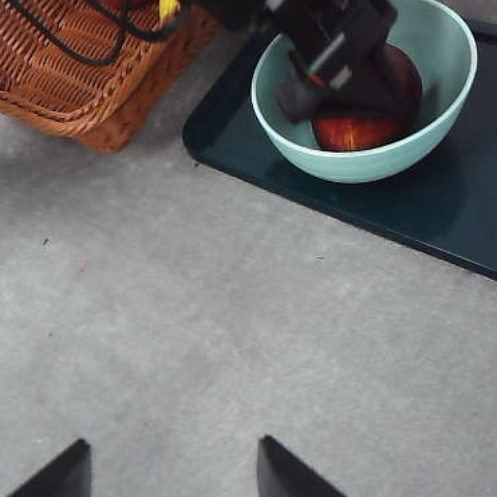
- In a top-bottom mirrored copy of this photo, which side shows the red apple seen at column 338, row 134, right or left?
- right
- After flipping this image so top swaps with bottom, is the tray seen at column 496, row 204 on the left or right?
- right
